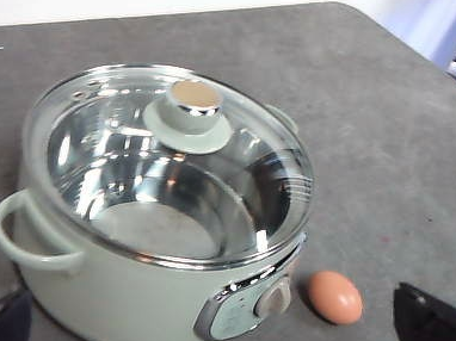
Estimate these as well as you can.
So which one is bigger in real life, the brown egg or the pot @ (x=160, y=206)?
the pot

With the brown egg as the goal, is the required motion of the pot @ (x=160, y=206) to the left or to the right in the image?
right

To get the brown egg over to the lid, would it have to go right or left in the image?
left

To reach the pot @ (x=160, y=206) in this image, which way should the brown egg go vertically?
up

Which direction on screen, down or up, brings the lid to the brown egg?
down

